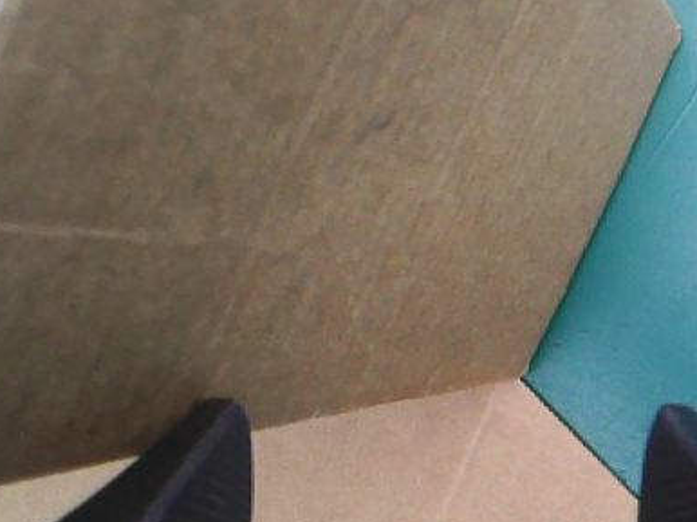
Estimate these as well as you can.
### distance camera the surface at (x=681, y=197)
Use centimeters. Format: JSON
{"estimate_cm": 22.0}

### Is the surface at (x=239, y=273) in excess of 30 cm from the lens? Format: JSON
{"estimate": false}

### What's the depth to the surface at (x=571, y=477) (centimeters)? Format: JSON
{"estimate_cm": 23.3}

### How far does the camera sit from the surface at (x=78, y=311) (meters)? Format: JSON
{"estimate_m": 0.098}

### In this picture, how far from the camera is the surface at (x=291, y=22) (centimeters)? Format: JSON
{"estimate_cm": 10.0}

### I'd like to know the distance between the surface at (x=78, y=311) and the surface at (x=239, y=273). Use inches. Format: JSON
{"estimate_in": 0.9}

